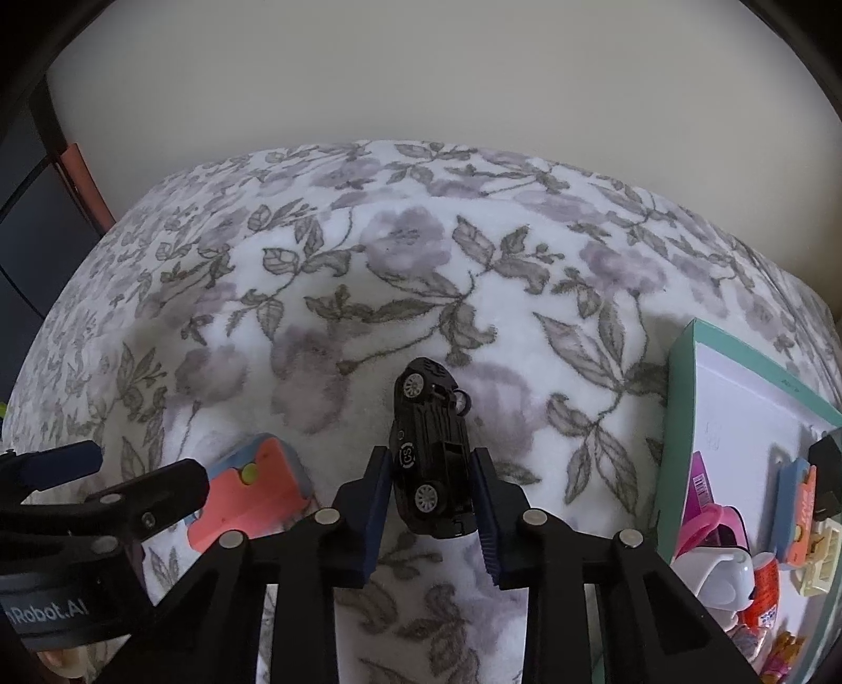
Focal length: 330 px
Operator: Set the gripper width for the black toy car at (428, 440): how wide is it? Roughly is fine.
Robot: 3 cm
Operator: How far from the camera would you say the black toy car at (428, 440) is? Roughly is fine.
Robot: 12 cm
